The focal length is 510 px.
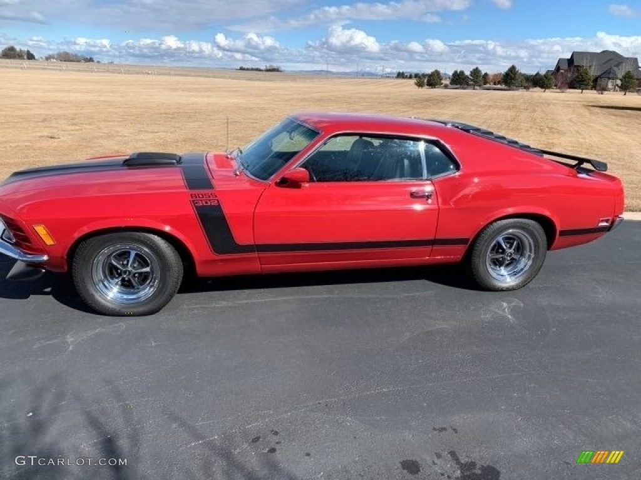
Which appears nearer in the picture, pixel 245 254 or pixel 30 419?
pixel 30 419

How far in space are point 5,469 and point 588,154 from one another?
14.8 metres

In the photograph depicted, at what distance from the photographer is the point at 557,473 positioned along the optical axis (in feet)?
7.88

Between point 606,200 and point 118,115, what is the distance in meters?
19.0

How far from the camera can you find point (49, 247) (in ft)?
11.1

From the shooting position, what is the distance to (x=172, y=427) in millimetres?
2588

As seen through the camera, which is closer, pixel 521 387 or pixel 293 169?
pixel 521 387

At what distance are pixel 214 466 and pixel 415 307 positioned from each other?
215cm

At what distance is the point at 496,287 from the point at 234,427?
266cm

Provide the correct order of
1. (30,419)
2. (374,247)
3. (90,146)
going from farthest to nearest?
(90,146)
(374,247)
(30,419)

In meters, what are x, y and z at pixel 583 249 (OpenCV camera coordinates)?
(2.88, 0.10, 5.57)

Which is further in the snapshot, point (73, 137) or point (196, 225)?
point (73, 137)

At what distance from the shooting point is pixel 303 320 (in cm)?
373

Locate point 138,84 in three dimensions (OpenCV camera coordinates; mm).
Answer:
(-17215, -14726, 48312)

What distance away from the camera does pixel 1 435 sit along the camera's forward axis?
2.46 meters

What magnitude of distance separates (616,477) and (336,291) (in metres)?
2.33

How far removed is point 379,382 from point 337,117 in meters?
2.22

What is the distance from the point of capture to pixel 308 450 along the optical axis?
8.11ft

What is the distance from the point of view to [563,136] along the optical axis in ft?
59.6

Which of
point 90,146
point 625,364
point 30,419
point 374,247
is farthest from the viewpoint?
point 90,146

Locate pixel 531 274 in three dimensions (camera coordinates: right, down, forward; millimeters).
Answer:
(1821, 294, 4398)

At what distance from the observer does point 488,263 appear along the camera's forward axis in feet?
14.1

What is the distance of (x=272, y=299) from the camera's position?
4035mm
